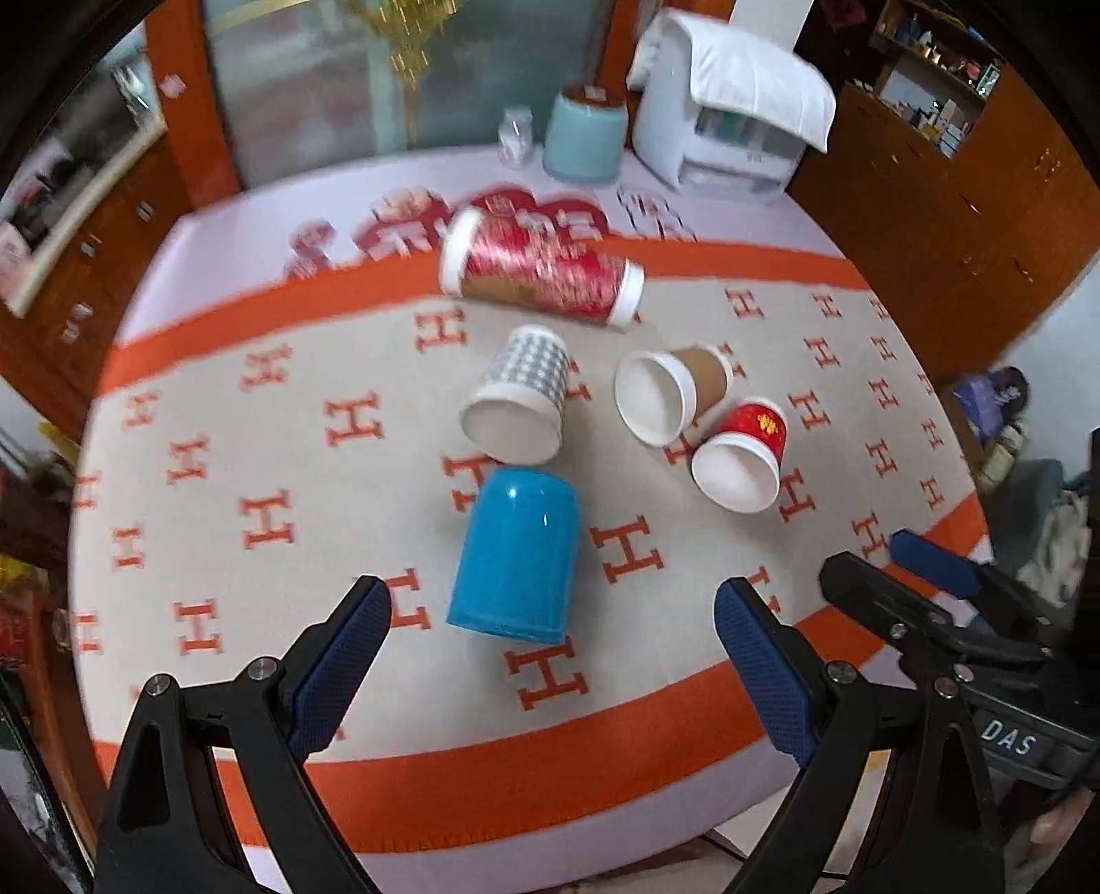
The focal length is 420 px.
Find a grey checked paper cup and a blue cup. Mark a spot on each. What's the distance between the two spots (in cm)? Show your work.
Grey checked paper cup: at (520, 394), depth ≈ 27.1 cm
Blue cup: at (513, 559), depth ≈ 24.1 cm
Offset in the image plane ≈ 10.0 cm
Depth offset = 27.1 - 24.1 = 3.0 cm
Total distance = √(offset in the image plane² + depth offset²) = √(10.0² + 3.0²) = 10.4 cm
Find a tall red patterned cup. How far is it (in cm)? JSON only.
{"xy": [542, 269], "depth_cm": 33.3}
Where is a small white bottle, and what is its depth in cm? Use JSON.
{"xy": [515, 135], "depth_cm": 47.4}
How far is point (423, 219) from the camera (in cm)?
44.3
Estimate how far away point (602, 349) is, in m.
0.385
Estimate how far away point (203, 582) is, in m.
0.250
